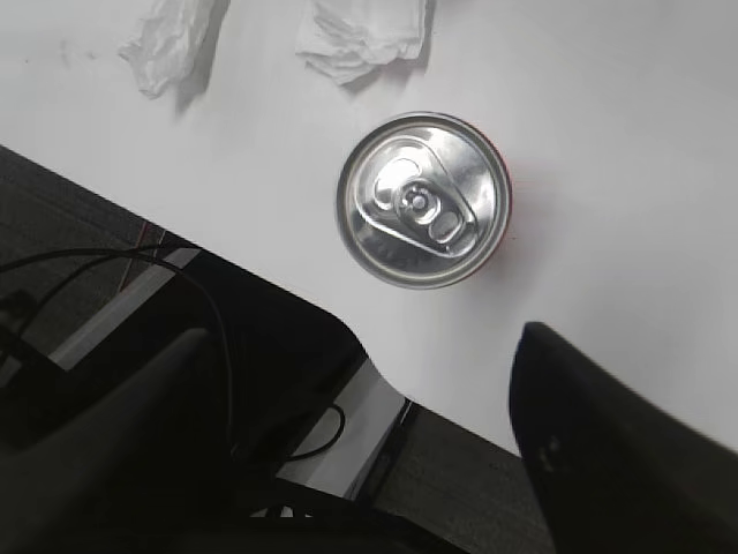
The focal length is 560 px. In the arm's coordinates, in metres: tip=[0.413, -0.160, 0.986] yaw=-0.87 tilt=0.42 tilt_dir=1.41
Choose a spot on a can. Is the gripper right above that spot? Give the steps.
Can: at (423, 202)
Where the gripper would land: (460, 262)
Gap right in the image ~ 0.002 m
Gap up in the image ~ 0.036 m
Image right, in the arm's axes = (cos(yaw), sin(yaw)) = (cos(-0.87), sin(-0.87)) = (0.645, -0.764)
Image up, in the arm's axes = (-sin(yaw), cos(yaw)) = (0.764, 0.645)
Move = gap right * image right + gap up * image up = 0.002 * (0.645, -0.764) + 0.036 * (0.764, 0.645) = (0.029, 0.022) m
Goal = tip + move = (0.413, -0.160) + (0.029, 0.022) = (0.442, -0.138) m
Length of the move = sqrt(0.029**2 + 0.022**2) = 0.036 m
Lined up (within 0.02 m)? 0.036 >= 0.02, so no
